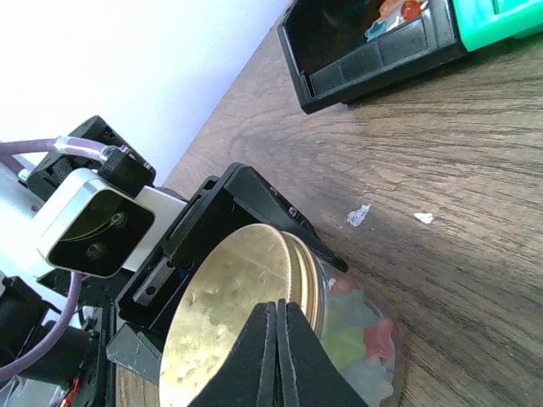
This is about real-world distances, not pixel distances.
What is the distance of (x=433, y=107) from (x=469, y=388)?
0.15 m

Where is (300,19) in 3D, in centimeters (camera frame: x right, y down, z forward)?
(2.5, -14.9, 26.6)

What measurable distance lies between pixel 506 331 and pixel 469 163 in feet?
0.25

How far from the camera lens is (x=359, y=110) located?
24.7cm

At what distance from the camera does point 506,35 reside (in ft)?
0.48

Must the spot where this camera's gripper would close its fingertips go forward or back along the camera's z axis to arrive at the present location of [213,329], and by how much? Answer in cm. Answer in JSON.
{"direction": "forward", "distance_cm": 5.1}

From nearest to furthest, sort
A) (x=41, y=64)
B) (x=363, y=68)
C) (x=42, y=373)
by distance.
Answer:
(x=363, y=68), (x=42, y=373), (x=41, y=64)

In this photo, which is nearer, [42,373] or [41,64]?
[42,373]

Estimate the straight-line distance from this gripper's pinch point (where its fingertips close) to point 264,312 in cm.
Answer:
1.2

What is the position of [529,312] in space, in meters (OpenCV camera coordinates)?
(0.087, 0.036, 0.109)

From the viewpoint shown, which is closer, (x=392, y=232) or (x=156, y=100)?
(x=392, y=232)

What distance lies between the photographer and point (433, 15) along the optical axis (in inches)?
6.30

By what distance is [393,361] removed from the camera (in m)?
0.12

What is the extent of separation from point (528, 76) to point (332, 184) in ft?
0.38

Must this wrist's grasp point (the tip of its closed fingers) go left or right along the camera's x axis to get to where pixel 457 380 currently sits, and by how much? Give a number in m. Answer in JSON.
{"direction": "right", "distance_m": 0.064}

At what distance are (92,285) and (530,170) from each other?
0.967 ft

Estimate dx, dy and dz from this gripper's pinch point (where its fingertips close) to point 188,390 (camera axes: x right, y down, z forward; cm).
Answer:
(-3.3, 3.9, 3.3)

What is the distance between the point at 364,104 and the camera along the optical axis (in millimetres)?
246

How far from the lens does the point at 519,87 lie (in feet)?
0.51

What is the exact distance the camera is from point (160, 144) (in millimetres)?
666

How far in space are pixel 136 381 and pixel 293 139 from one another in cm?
26.0

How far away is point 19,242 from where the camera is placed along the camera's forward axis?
0.791ft

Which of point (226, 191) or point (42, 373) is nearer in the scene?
point (226, 191)

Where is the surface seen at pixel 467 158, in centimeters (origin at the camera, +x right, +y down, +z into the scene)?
(9.4, -2.1, 15.7)

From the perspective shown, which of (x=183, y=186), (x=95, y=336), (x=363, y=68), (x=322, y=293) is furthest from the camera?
(x=183, y=186)

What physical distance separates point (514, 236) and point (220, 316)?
123 millimetres

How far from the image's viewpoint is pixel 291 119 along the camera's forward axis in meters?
0.33
